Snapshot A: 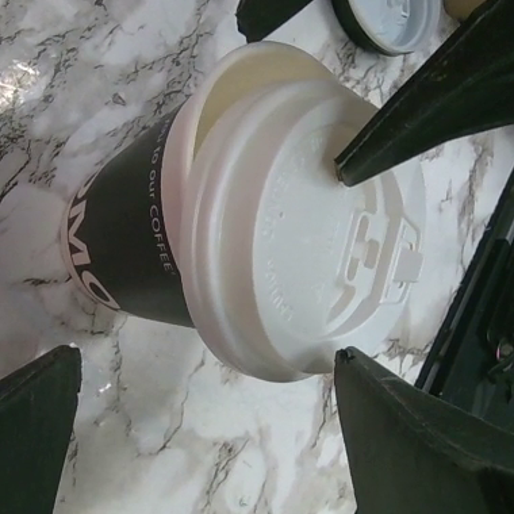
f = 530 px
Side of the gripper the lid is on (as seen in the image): right
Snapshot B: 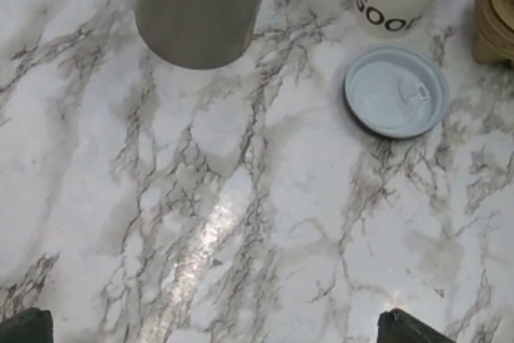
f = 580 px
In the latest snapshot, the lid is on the right.
